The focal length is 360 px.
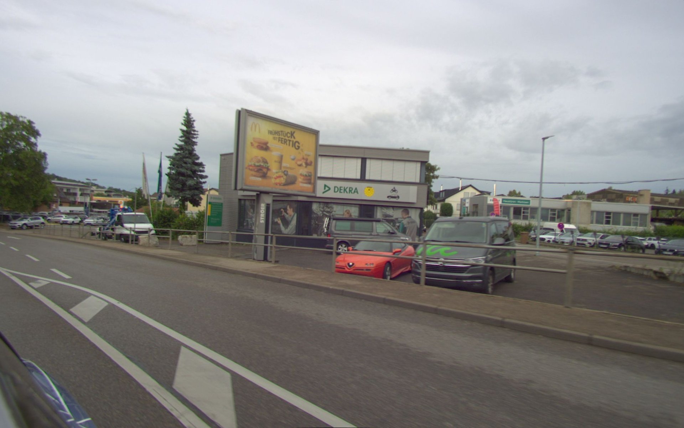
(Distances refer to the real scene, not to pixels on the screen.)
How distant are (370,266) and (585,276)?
7.70 metres

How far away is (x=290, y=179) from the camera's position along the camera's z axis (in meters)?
14.3

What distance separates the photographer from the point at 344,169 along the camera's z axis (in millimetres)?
22258

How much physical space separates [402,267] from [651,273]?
8.22 meters

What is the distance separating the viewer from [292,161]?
14328mm

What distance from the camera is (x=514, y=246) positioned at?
20.1 feet

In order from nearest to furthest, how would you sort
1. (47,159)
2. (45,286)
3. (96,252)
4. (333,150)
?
(45,286) → (96,252) → (333,150) → (47,159)

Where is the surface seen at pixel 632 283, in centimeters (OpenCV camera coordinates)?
(890, 207, 1071)

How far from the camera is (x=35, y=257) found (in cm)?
1423

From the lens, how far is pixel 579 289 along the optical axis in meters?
9.95

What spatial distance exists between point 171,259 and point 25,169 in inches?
2237

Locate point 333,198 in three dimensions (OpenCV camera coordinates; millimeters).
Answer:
(-209, -859, 21980)

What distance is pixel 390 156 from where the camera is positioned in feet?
72.8

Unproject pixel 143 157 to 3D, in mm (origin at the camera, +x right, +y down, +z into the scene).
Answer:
(-18250, -5037, 33588)

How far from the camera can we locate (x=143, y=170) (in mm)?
33751

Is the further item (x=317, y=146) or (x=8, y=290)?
(x=317, y=146)

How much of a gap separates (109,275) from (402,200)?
16.3 m

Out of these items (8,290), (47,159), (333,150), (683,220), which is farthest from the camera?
(683,220)

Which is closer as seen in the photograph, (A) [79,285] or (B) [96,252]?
(A) [79,285]

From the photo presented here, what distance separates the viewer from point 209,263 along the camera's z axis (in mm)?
11269

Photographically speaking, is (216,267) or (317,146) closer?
(216,267)

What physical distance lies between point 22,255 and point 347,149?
16.7 meters

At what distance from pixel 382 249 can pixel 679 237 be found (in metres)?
60.3
